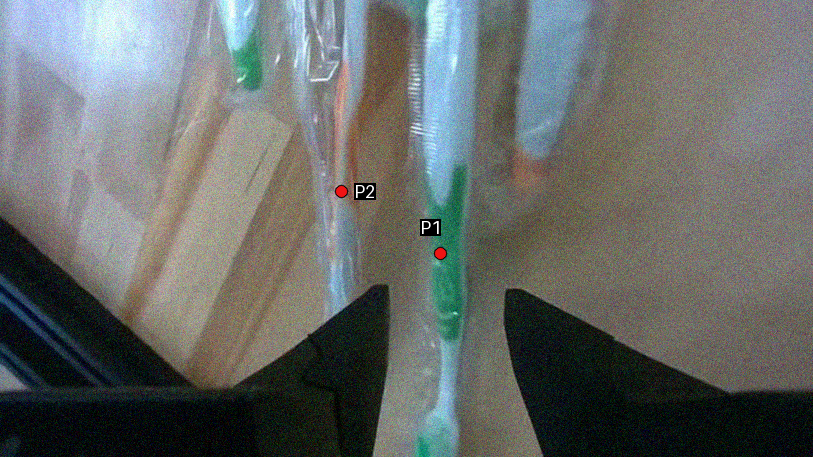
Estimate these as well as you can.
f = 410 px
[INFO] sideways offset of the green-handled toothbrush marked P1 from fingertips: left: 0.002 m
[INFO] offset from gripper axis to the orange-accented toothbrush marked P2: left: 0.031 m, then up: 0.024 m
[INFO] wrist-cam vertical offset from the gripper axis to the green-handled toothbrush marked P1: up: 0.011 m
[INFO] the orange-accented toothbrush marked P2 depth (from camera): 0.125 m
